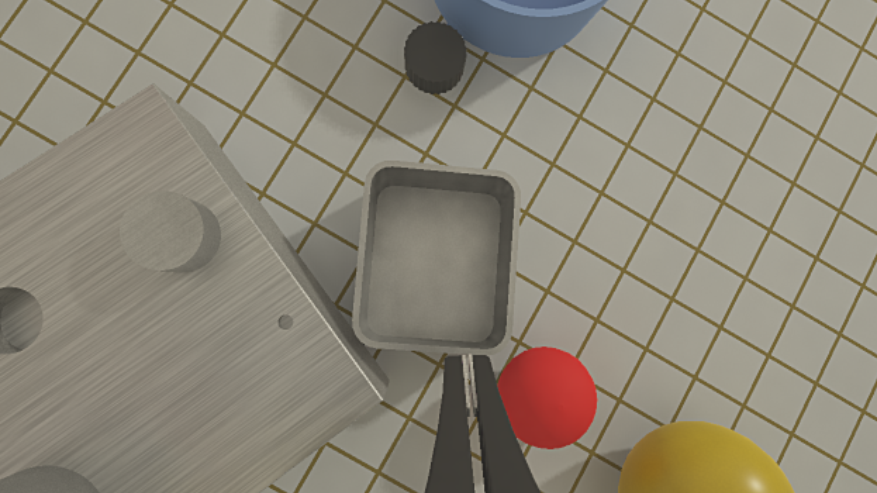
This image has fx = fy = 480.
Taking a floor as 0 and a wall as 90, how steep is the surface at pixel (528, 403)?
34 deg
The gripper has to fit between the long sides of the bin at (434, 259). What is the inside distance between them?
6 cm
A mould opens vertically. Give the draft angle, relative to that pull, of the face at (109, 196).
90 deg
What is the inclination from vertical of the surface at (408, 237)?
90 deg
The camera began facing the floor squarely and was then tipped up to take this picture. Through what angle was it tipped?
7 deg
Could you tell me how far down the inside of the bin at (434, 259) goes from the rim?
3 cm
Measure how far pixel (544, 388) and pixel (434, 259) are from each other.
8 cm
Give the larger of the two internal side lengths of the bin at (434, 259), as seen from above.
7 cm
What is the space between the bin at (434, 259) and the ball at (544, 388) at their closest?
1 cm
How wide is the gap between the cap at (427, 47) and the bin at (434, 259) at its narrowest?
5 cm
